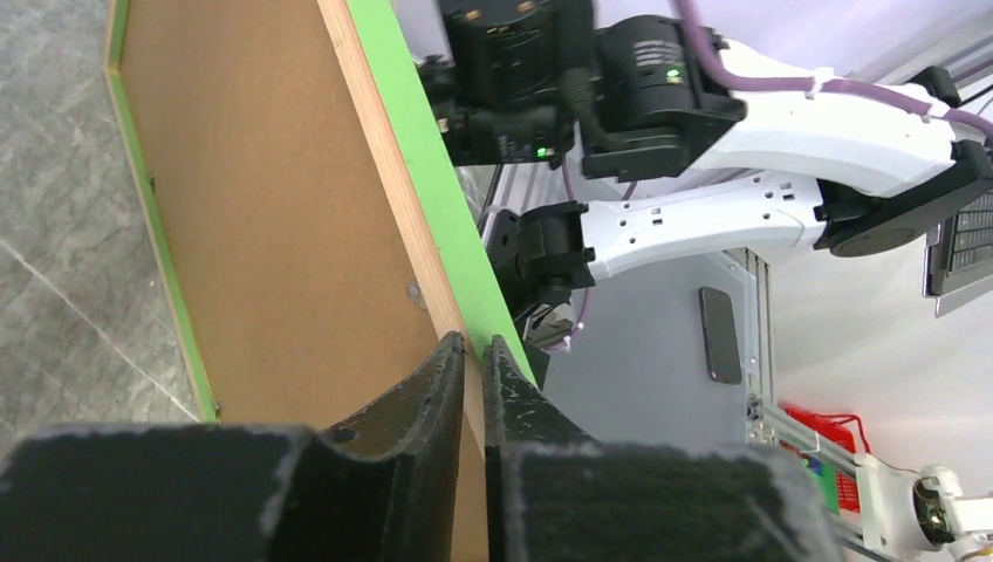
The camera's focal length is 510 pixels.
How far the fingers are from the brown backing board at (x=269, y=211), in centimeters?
roughly 14.3 centimetres

